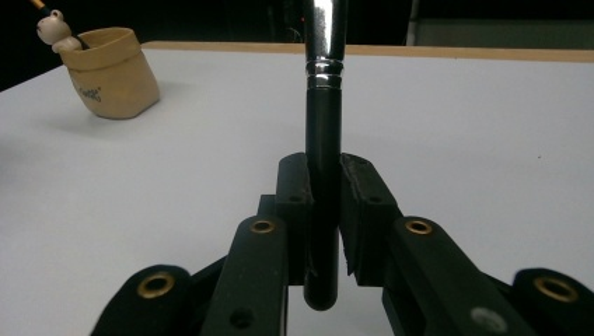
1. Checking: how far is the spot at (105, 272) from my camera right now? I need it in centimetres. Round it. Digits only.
18
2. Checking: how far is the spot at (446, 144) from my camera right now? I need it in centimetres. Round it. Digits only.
23
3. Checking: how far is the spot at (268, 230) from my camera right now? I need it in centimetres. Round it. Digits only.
6
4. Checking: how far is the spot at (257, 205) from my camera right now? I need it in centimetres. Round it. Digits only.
21
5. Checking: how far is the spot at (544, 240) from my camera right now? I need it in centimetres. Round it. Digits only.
16
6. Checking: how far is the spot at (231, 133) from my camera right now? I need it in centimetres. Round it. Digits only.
28
